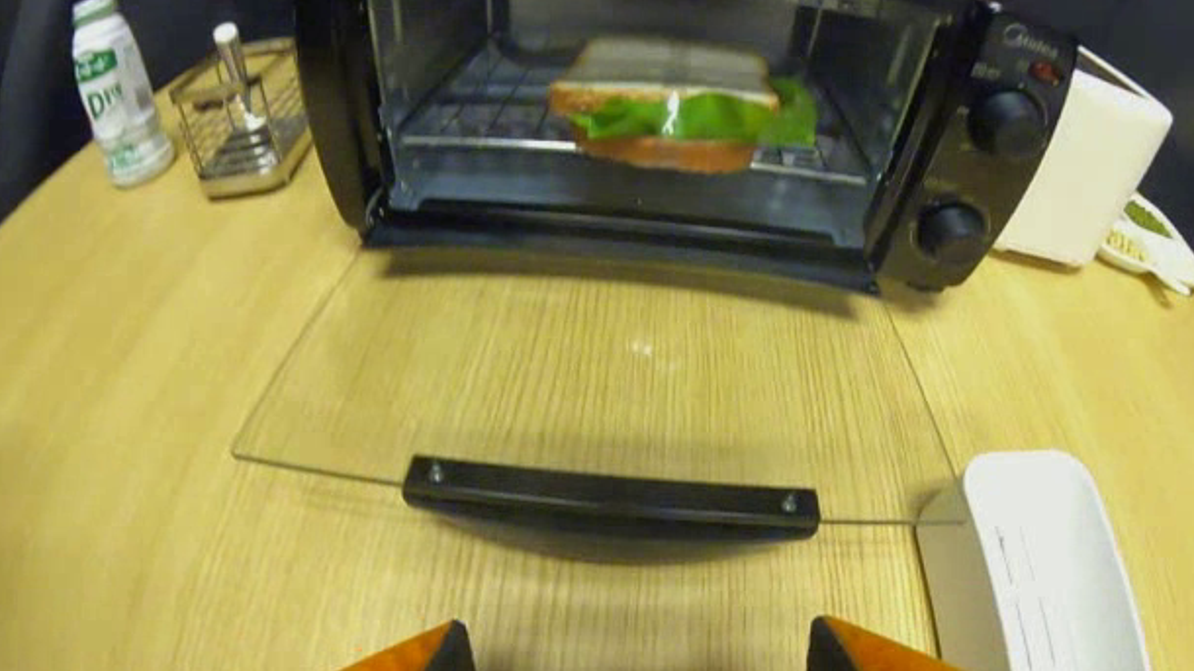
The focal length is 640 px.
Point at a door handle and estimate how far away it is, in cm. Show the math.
Location: (613, 499)
Endpoints: (403, 485), (821, 521)
Size in pixels = √((821 − 403)² + (521 − 485)²) = 420 px
True size ≈ 13.4 cm
Depth = focal length × true size / size in pixels = 640 × 13.4 / 420 = 20.4 cm
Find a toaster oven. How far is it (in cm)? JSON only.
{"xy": [672, 110], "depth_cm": 25.8}
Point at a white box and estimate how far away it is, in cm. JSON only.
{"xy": [1091, 161], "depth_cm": 30.3}
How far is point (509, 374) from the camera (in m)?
0.281
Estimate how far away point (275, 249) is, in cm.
32.7
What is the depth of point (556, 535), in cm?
22.9
